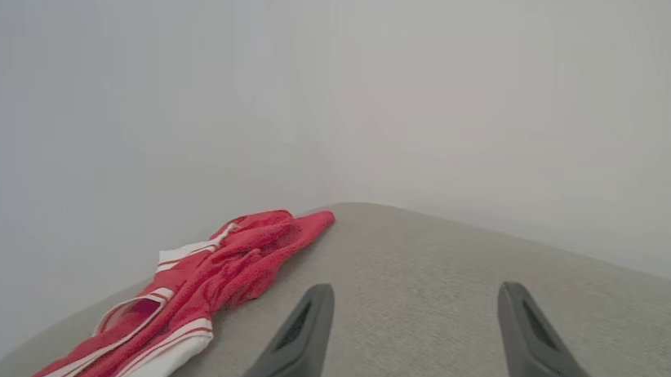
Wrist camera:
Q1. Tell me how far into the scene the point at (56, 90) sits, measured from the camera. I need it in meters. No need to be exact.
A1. ~0.70 meters

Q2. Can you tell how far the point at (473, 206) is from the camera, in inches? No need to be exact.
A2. ~25 inches

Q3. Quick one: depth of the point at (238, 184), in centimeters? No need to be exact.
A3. ~97 centimeters

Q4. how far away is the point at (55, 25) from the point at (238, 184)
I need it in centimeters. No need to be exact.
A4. ~41 centimeters

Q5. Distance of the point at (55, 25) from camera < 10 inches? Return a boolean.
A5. False

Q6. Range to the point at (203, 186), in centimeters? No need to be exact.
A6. ~92 centimeters

